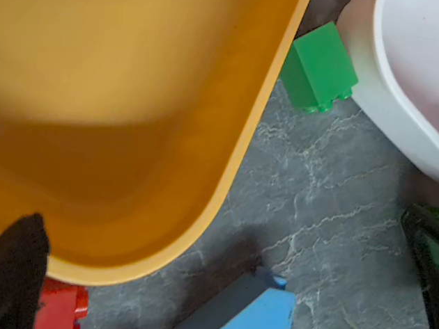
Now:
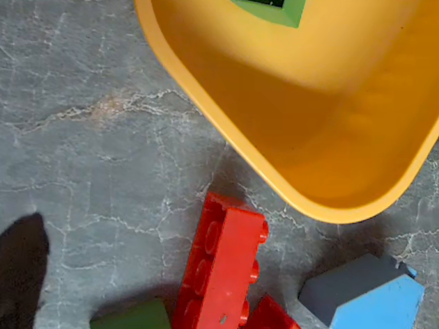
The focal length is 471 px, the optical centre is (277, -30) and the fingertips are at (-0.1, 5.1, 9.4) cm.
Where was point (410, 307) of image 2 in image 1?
[283, 321]
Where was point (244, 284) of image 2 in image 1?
out of view
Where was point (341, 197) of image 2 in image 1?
[150, 244]
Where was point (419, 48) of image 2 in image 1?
[246, 45]
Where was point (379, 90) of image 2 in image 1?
[212, 103]
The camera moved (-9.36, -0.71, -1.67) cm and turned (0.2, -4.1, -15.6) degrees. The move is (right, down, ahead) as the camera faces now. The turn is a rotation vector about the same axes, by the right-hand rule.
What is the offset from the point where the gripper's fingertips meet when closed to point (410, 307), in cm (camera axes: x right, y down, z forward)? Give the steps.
Same point in image 1: (283, 321)
Lens distortion: small
Corrected for the turn = (283, 321) rotated by (-0.2, 4.1, 15.6) degrees = (222, 315)
Shift in x = 222 - 410 = -188 px
Pixels from centre = 222 - 277 = -55 px
Depth = (focal length * move right - pixels from centre * move ahead) / shift = (471 * (-9.36) - (-55) * (-1.67)) / (-188) = (-4408.56 - 91.85) / (-188) = -4500.41 / (-188) = 23.9 cm
Right of the camera ≈ 6.7 cm
Down from the camera ≈ 16.0 cm
Offset = (right, down, depth) - fingertips = (6.7, 16.0, 23.9) - (-0.1, 5.1, 9.4) = (6.8, 10.9, 14.5) cm
Is that point where the fingertips would close? no
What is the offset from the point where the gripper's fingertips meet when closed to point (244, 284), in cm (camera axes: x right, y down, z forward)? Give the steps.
Same point in image 1: out of view, so can't triangulate
Depth by eye ≈ 21.0 cm
Right of the camera ≈ -1.5 cm
Down from the camera ≈ 13.1 cm
Offset = (right, down, depth) - fingertips = (-1.5, 13.1, 21.0) - (-0.1, 5.1, 9.4) = (-1.4, 8.0, 11.6) cm
Is that point where the fingertips would close? no
